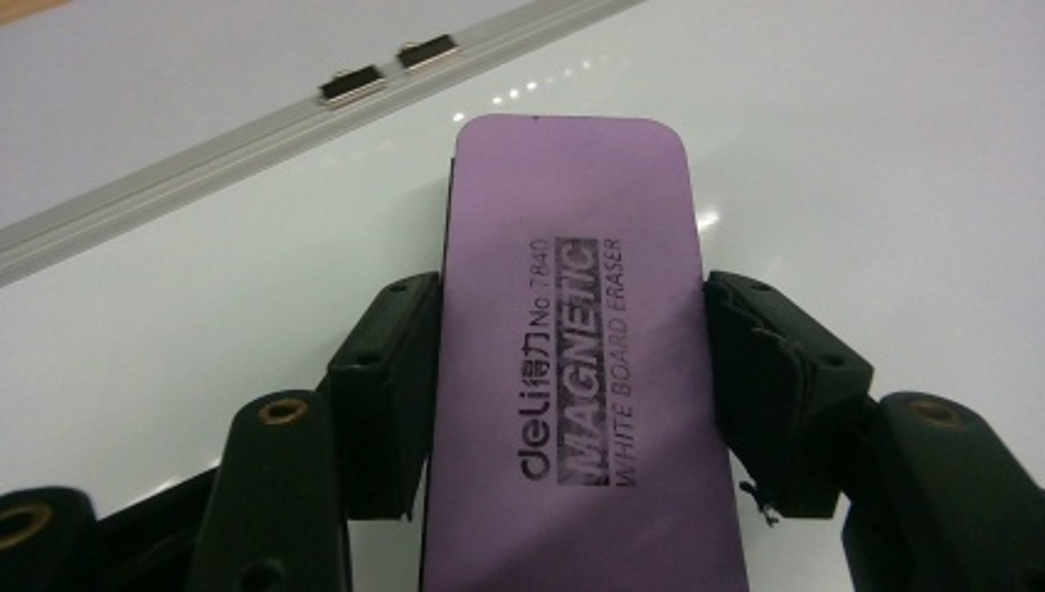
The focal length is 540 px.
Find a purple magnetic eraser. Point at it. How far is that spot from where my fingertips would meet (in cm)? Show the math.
Where the fingertips would meet: at (568, 331), depth ≈ 11.4 cm
Purple magnetic eraser: at (582, 484), depth ≈ 7.9 cm
Ahead = object depth − fingertip depth = 7.9 − 11.4 = -3.5 cm
Right of the fingertips ≈ -0.1 cm
Down from the fingertips ≈ 2.0 cm
Straight-line distance = √(ahead² + right² + down²) = √((-3.5)² + (-0.1)² + 2.0²) = 4.0 cm
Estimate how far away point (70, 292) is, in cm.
14.1
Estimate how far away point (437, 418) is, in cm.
8.3
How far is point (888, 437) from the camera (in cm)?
6.1
